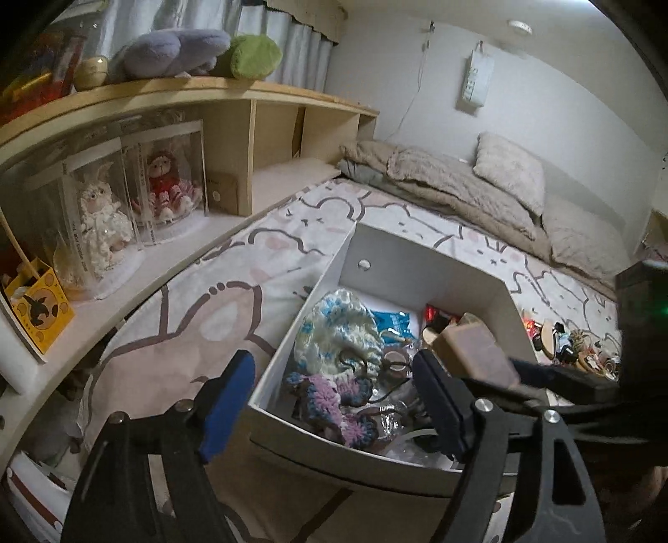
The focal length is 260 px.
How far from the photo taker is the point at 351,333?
24.4 cm

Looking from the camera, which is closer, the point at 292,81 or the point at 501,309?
the point at 501,309

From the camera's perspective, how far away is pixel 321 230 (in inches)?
22.79

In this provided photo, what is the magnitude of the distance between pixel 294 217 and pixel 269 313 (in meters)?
0.318

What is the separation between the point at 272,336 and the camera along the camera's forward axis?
30.8 centimetres

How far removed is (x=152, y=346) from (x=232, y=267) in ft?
0.597

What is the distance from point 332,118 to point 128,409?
1.143 meters

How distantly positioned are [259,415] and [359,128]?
56.34 inches

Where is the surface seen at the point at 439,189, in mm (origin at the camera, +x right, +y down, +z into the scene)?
(404, -354, 840)

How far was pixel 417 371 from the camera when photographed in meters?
0.105

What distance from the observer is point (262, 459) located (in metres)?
0.192

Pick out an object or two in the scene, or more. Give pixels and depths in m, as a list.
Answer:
- bed [234,309]: 0.326 m

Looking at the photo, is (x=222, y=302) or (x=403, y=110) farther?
(x=403, y=110)

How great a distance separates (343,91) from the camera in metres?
1.110

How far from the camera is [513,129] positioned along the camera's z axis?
2.878 feet

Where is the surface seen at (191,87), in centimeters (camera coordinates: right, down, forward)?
(-18.9, -26.7, 22.9)

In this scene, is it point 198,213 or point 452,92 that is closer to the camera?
point 198,213

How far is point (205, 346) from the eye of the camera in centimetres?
27.5
